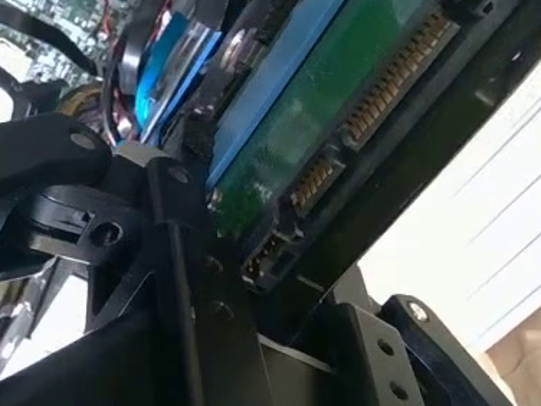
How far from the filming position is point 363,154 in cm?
9.6

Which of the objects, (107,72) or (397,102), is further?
(107,72)

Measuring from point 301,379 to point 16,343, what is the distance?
20.7 cm

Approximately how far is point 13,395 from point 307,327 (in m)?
0.061

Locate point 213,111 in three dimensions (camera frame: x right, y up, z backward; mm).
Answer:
(-15, 24, -150)

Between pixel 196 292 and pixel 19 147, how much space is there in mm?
40

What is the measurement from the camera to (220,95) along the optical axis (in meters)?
0.151

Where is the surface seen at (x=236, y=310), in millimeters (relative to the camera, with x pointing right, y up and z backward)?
(-5, -16, -83)

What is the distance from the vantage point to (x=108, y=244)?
104mm

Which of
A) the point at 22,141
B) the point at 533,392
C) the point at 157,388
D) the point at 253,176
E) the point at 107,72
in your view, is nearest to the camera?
the point at 157,388

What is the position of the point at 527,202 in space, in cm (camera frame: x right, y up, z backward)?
(18.1, 0.1, -42.4)

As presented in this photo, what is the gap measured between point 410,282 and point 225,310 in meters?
0.394

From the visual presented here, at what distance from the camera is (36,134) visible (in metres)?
0.097

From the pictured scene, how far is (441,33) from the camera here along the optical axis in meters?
0.088

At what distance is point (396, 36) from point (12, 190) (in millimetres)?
67

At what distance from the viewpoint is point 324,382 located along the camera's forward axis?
0.300 ft

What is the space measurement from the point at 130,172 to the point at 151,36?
0.461 feet

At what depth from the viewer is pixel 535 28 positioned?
0.274 feet

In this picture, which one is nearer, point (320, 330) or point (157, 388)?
point (157, 388)

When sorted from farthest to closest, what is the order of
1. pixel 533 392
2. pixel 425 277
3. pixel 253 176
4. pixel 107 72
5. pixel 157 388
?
pixel 533 392
pixel 425 277
pixel 107 72
pixel 253 176
pixel 157 388

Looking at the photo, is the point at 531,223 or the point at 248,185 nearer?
the point at 248,185

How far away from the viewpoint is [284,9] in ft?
0.459

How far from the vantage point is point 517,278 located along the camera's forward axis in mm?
463
